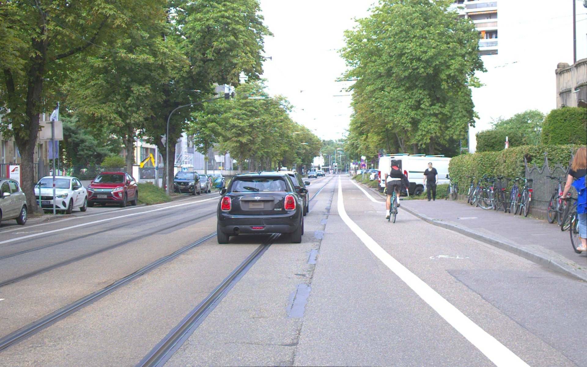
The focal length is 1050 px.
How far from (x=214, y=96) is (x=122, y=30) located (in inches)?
1507

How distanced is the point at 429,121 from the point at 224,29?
46.7 feet

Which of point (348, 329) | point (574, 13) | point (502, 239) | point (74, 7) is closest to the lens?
point (348, 329)

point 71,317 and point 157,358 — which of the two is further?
point 71,317

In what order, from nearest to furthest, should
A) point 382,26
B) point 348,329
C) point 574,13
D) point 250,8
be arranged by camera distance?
point 348,329 < point 574,13 < point 250,8 < point 382,26

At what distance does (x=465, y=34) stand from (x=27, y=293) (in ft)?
183

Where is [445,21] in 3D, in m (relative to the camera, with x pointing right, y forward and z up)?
(9.52, 64.82, 9.72)

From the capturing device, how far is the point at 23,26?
33136 millimetres

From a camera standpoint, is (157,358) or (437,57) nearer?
(157,358)

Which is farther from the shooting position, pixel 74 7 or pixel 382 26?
pixel 382 26

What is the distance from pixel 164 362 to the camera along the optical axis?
8293 millimetres

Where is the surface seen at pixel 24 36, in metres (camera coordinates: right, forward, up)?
(-8.42, 33.05, 4.50)

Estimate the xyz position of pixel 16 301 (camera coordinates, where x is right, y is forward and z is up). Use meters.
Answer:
(-3.14, 11.95, -1.38)

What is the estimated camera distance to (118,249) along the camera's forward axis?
1983cm

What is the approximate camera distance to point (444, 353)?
866cm

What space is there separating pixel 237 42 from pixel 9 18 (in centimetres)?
3426

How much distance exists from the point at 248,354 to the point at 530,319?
3.49 metres

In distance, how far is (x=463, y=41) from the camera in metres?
65.5

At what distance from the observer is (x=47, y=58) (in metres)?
35.6

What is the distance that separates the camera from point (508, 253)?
18.8 metres

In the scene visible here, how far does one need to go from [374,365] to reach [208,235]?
15.7 metres

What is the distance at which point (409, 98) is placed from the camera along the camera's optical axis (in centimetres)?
6311

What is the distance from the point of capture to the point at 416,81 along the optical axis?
2488 inches
